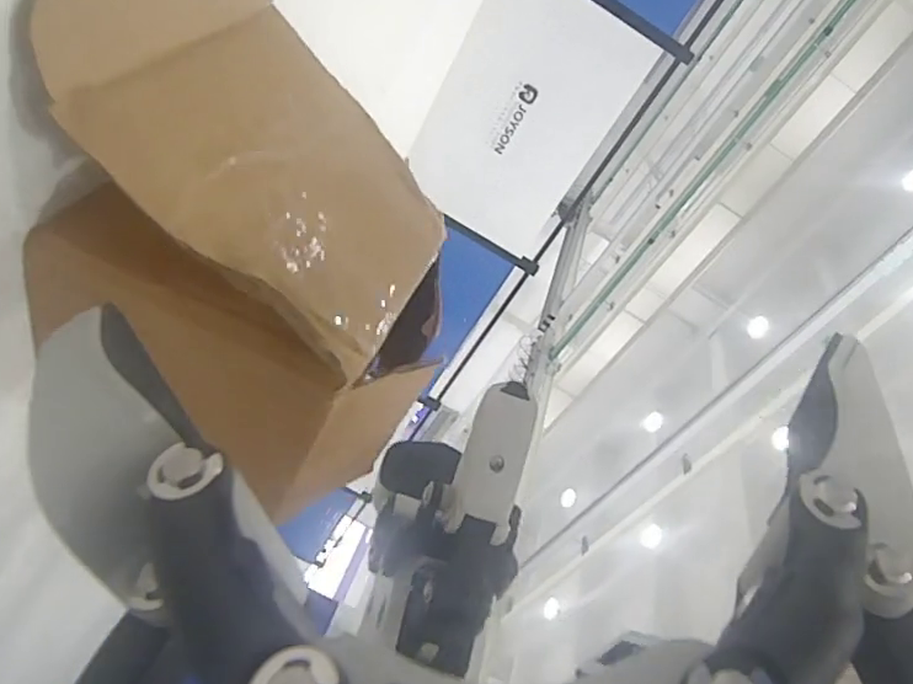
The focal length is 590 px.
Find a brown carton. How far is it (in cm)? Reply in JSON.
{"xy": [261, 235], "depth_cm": 13.0}
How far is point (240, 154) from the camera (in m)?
0.133
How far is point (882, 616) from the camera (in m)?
0.081
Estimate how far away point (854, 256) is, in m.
4.742
